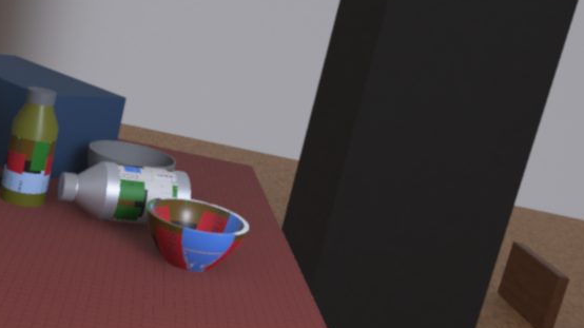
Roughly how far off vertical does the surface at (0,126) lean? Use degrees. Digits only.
0
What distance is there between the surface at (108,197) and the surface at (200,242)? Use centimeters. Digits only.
13.6
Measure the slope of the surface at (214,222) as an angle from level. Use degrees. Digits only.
68
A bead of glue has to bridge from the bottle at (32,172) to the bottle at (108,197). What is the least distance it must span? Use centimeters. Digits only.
1.5
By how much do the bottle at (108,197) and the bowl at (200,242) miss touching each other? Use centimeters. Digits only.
2.2
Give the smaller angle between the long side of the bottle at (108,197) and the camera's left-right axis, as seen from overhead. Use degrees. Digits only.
26
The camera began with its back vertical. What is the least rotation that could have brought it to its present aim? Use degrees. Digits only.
12
